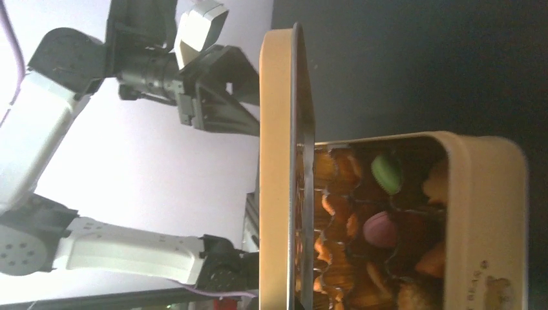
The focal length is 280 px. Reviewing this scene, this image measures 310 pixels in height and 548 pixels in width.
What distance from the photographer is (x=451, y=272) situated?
13.8 centimetres

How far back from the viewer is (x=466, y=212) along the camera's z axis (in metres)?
0.140

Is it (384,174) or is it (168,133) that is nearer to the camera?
(384,174)

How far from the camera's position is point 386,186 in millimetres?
193

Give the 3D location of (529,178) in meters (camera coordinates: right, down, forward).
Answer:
(0.142, 0.013, 0.154)

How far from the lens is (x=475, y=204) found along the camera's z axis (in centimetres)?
14.3

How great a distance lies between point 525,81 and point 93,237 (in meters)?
0.464

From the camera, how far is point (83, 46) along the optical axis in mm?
295

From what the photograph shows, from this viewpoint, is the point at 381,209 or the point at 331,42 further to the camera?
the point at 331,42

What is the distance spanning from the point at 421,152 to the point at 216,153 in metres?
0.610

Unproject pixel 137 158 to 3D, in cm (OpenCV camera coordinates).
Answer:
(-33.6, 0.9, 67.8)

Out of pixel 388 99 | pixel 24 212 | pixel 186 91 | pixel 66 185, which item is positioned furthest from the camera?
pixel 66 185

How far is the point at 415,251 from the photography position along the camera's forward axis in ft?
0.593

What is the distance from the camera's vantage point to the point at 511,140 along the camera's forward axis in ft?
0.539

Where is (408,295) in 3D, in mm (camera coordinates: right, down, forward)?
(83, 87, 171)

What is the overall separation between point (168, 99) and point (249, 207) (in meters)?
0.462

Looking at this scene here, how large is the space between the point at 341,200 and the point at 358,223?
45mm

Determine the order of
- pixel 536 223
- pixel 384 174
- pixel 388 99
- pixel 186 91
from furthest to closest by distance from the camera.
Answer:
pixel 186 91 → pixel 388 99 → pixel 384 174 → pixel 536 223

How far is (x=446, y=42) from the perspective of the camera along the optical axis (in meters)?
0.207

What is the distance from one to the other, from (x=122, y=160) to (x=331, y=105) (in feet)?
1.782

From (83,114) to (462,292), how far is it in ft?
2.407

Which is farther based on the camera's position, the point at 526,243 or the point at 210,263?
the point at 210,263

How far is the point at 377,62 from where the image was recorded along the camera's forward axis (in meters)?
0.281
